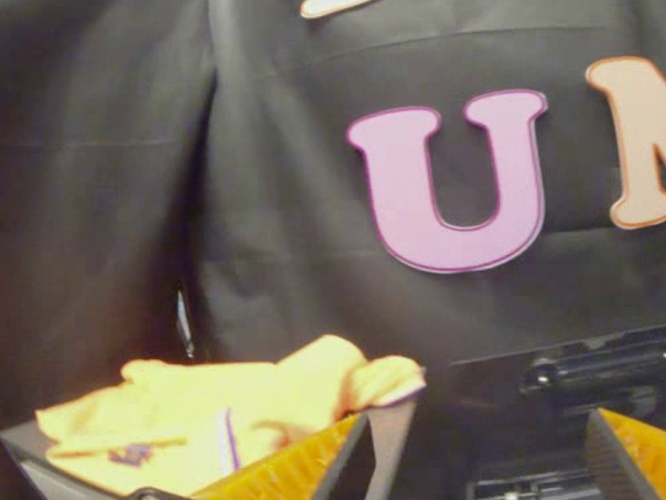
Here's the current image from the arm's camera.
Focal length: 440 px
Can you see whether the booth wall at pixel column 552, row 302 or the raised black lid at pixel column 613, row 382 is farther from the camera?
I'd go with the booth wall.
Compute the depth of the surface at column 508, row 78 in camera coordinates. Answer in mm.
601 mm, roughly.
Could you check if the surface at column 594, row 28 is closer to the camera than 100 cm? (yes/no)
Yes.
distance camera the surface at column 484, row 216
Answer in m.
Estimated at 0.631 m.
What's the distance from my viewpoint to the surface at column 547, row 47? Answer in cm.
Roughly 57.5 cm.
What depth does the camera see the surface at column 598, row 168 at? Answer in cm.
Looks like 56.4 cm.
